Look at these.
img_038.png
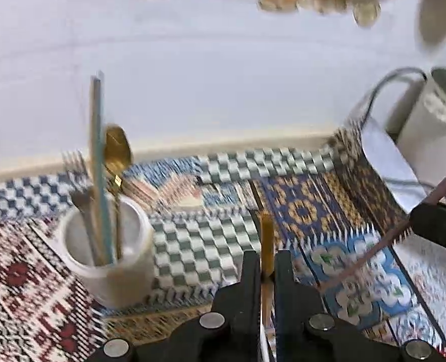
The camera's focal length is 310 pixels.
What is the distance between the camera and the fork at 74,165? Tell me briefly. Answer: The scene depth at the fork at 74,165 is 39.9 cm.
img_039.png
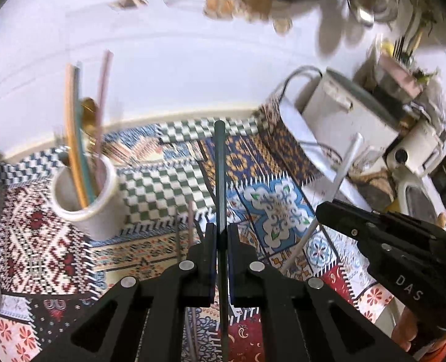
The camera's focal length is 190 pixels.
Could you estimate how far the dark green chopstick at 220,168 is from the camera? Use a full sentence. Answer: From the viewpoint of this photo, the dark green chopstick at 220,168 is 11.6 cm away.
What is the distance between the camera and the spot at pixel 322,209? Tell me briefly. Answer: The spot at pixel 322,209 sits 13.6 cm from the camera.
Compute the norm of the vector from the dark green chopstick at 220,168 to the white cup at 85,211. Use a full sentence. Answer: The distance of the dark green chopstick at 220,168 from the white cup at 85,211 is about 14.5 cm.
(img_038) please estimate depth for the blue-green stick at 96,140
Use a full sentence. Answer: The camera sees the blue-green stick at 96,140 at a depth of 27.3 cm.
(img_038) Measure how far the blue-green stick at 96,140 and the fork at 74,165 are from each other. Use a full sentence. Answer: The direct distance between the blue-green stick at 96,140 and the fork at 74,165 works out to 15.5 cm.
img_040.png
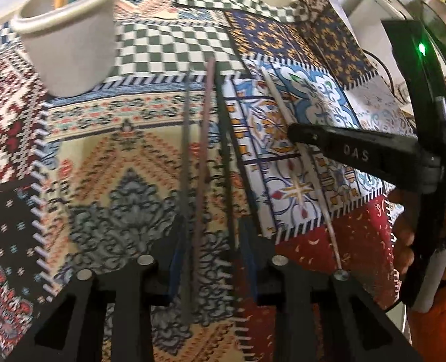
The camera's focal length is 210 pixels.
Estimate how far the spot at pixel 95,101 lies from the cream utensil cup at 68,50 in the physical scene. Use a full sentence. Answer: The vector from the cream utensil cup at 68,50 to the spot at pixel 95,101 has a length of 5.7 cm.
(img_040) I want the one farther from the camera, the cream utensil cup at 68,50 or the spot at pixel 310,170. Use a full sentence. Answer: Measured from the camera, the farther of the cream utensil cup at 68,50 and the spot at pixel 310,170 is the spot at pixel 310,170.
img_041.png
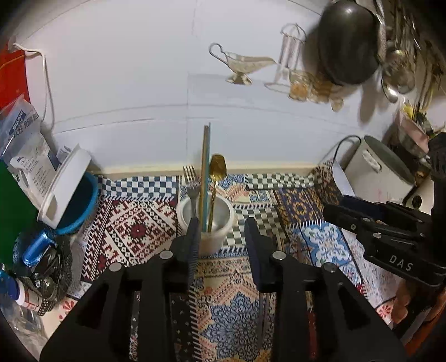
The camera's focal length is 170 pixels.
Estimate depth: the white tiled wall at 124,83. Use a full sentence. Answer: The estimated depth of the white tiled wall at 124,83 from the camera is 24.6 cm.
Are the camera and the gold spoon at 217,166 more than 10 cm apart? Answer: yes
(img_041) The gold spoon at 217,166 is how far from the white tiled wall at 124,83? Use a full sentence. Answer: The gold spoon at 217,166 lies at a distance from the white tiled wall at 124,83 of about 23.9 cm.
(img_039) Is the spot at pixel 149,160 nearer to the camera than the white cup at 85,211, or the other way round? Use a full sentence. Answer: From the camera's viewpoint, the closer of the white cup at 85,211 and the spot at pixel 149,160 is the white cup at 85,211.
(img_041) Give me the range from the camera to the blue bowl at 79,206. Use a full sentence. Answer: The distance from the camera to the blue bowl at 79,206 is 28.2 cm.
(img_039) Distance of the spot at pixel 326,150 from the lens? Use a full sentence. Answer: The spot at pixel 326,150 has a depth from the camera of 37.8 cm.
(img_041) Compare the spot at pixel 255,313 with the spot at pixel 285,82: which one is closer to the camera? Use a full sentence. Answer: Between the spot at pixel 255,313 and the spot at pixel 285,82, the lens is nearest to the spot at pixel 255,313.
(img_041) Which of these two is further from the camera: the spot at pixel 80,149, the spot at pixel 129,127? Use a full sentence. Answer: Looking at the spot at pixel 80,149 and the spot at pixel 129,127, the one further back is the spot at pixel 129,127.
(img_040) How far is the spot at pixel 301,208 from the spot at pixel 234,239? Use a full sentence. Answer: From the spot at pixel 301,208 to the spot at pixel 234,239 it is 7.0 cm.
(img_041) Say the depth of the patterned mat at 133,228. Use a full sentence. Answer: The range from the camera to the patterned mat at 133,228 is 31.6 cm.
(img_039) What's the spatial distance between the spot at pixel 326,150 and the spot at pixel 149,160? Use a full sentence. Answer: The real-world distance between the spot at pixel 326,150 and the spot at pixel 149,160 is approximately 37.0 cm.
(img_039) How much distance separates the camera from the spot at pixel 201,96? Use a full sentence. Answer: The spot at pixel 201,96 lies at roughly 35.1 cm from the camera.
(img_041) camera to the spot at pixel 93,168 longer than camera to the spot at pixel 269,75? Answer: yes
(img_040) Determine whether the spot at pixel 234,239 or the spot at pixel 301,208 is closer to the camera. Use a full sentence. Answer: Of the spot at pixel 234,239 and the spot at pixel 301,208, nearest the camera position is the spot at pixel 234,239.
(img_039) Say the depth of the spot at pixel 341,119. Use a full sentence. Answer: The scene depth at the spot at pixel 341,119 is 31.9 cm.
